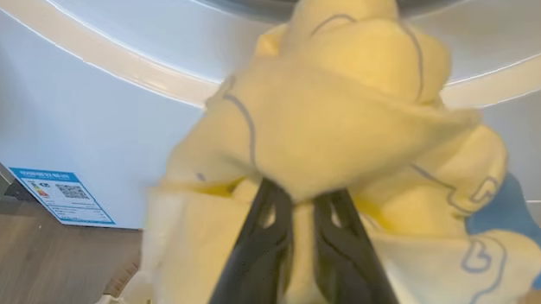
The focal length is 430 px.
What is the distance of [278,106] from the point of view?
0.08 metres

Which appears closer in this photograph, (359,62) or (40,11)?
(359,62)

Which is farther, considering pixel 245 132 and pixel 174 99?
pixel 174 99

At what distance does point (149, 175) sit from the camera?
15.59 inches

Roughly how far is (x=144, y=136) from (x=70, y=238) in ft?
0.91

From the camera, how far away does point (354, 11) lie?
0.356 feet

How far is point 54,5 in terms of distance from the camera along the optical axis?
0.870ft

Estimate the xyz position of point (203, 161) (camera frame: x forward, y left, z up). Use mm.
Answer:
(95, 15, -2)

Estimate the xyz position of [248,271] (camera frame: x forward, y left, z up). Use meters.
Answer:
(0.069, 0.003, -0.019)

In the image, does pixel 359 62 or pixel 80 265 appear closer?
pixel 359 62

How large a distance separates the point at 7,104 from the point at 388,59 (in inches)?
13.28

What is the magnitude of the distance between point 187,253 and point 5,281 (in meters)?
0.54

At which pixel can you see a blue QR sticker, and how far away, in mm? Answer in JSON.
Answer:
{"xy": [62, 193], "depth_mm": 455}

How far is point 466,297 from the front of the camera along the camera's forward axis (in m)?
0.10

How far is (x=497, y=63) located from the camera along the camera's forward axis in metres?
0.26

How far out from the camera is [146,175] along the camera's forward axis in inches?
15.60

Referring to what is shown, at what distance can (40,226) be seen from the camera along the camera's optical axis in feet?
1.86

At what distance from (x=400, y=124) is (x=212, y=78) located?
0.24m
